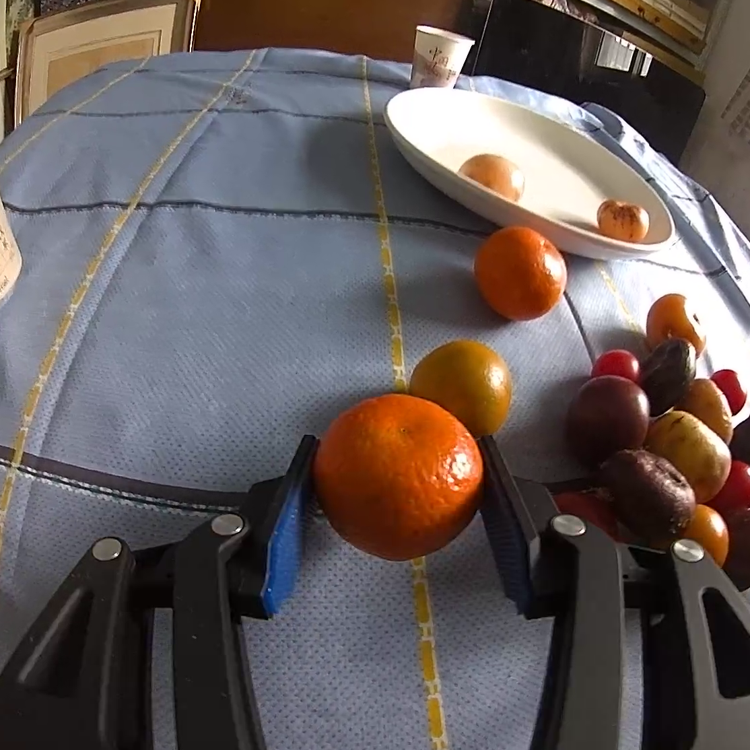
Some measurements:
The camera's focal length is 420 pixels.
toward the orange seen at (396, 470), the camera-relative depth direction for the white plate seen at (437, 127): closer
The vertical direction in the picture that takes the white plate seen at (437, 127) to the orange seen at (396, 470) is down.
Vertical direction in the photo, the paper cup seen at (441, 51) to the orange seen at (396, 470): down.
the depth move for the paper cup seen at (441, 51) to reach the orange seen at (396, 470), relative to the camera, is closer
